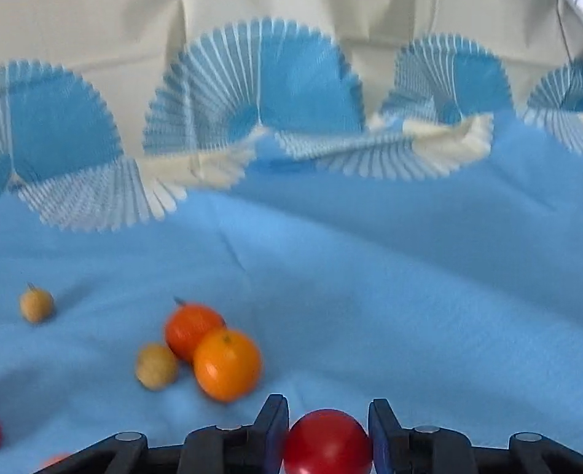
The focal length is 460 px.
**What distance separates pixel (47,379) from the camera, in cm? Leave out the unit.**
25.4

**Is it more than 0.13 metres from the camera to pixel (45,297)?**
yes

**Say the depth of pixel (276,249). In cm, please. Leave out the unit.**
34.7

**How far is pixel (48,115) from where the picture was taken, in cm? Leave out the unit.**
45.7

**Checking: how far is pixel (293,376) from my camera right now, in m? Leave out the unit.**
0.248

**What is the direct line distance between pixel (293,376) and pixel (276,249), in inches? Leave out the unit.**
4.7

